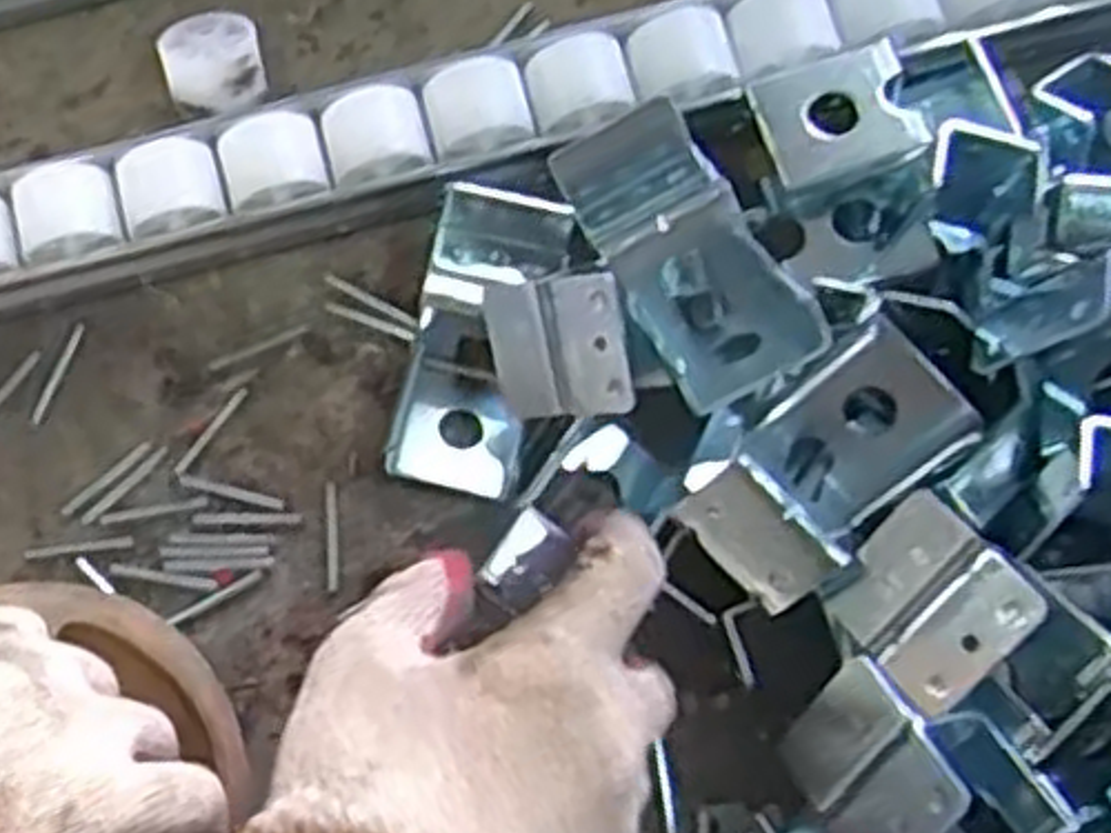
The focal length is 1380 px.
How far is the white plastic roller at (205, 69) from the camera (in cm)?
49.5
